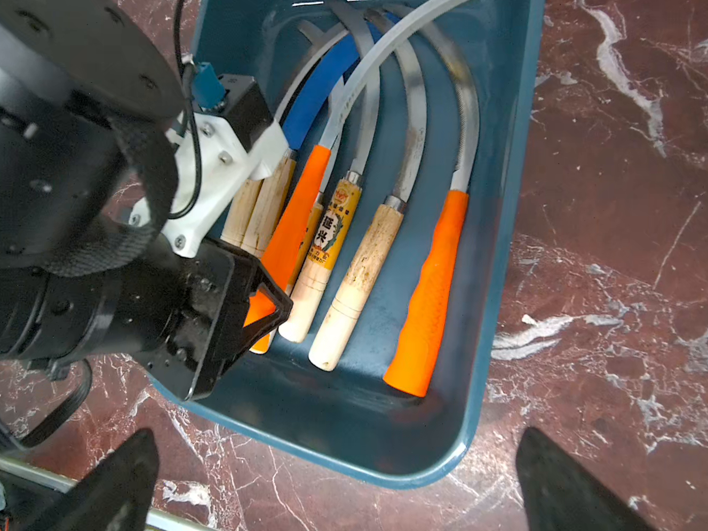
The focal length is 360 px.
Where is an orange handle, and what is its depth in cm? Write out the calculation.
Location: (412, 367)
Edges: (403, 390), (468, 202)
Span in the image = √((468 - 403)² + (390 - 202)²) = 199 px
True span ≈ 14.0 cm
Depth = focal length · true span / span in the image = 360 · 14.0 / 199 = 25.3 cm
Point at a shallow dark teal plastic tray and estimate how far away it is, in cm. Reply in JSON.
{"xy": [391, 438], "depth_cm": 24.9}
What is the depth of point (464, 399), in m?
0.210
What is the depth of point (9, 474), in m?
0.399
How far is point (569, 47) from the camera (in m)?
0.272
